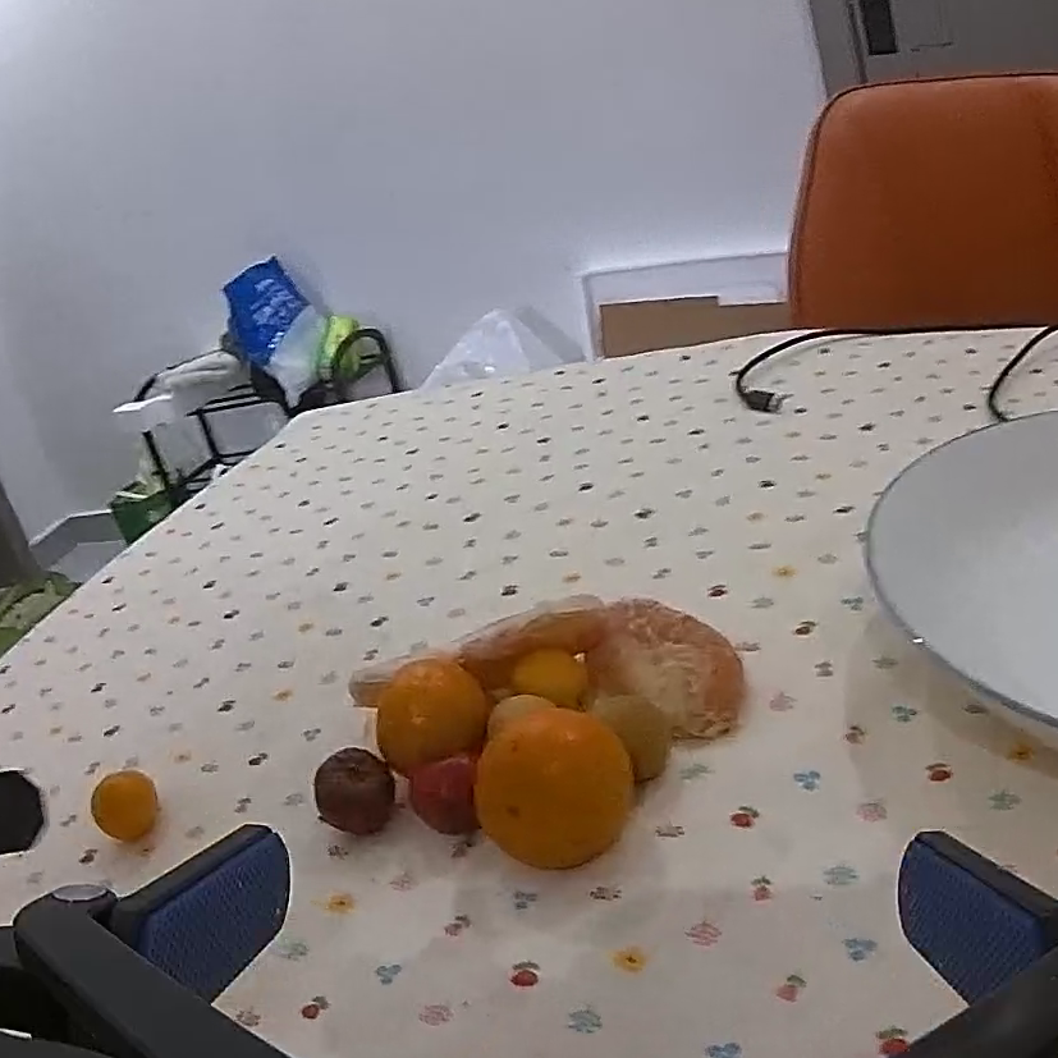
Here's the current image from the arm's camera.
1. From where this photo was taken, how far away is the small orange near 558,769?
(A) 24 centimeters
(B) 12 centimeters
A
2. Would the small orange near 558,769 go between two walls 9.3 centimeters apart?
(A) Yes
(B) No
A
